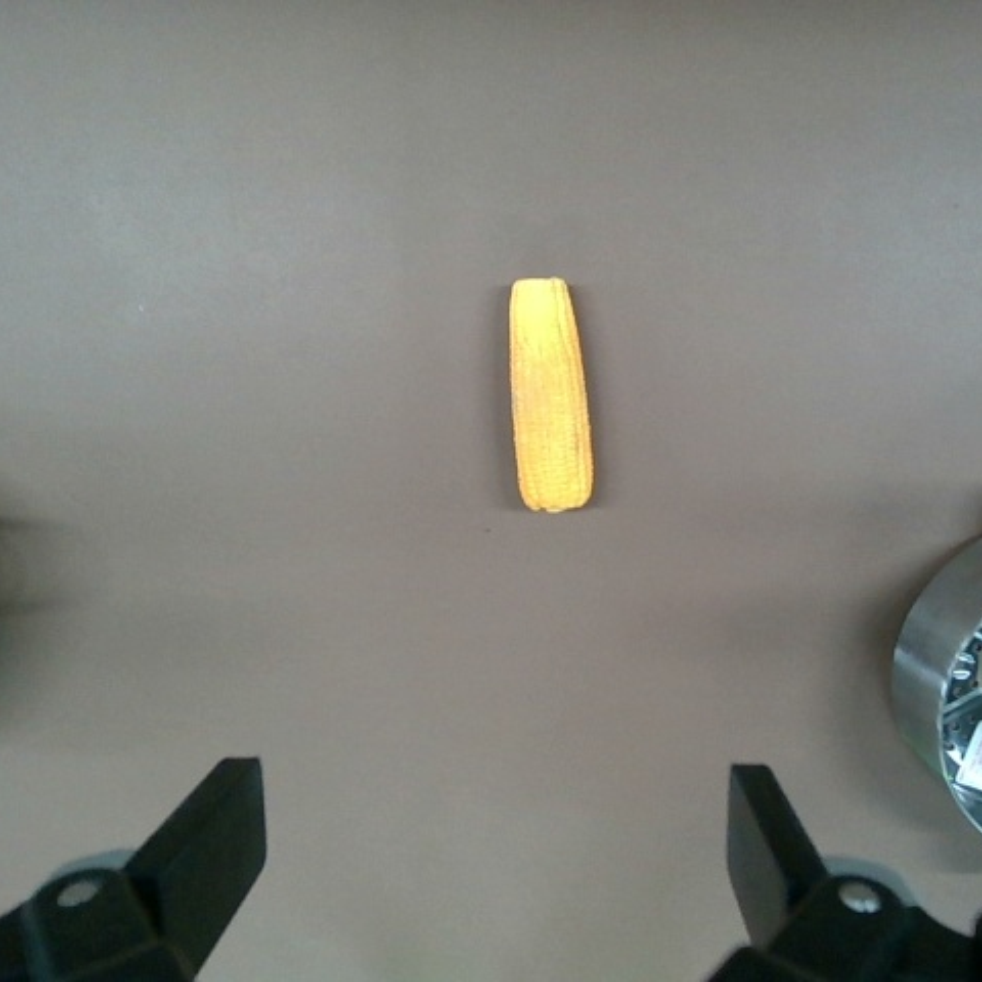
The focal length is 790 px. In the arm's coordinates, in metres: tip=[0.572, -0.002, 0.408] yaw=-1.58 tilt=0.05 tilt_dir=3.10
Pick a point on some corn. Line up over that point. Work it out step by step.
Corn: pixel (547, 383)
Going straight down, the gripper lands at: (534, 490)
Offset right in the image ≈ 0.010 m
Offset up in the image ≈ 0.070 m
Image right, in the arm's axes = (cos(yaw), sin(yaw)) = (cos(-1.58), sin(-1.58)) = (-0.009, -1.000)
Image up, in the arm's axes = (-sin(yaw), cos(yaw)) = (1.000, -0.009)
Move = offset right · image right + offset up · image up = 0.010 · (-0.009, -1.000) + 0.070 · (1.000, -0.009) = (0.070, -0.011) m
New position = tip + move = (0.572, -0.002) + (0.070, -0.011) = (0.642, -0.013) m
Length of the move = √(0.070² + (-0.011)²) = 0.071 m
Lined up before the move (within 0.02 m)? 0.071 ≥ 0.02, so no
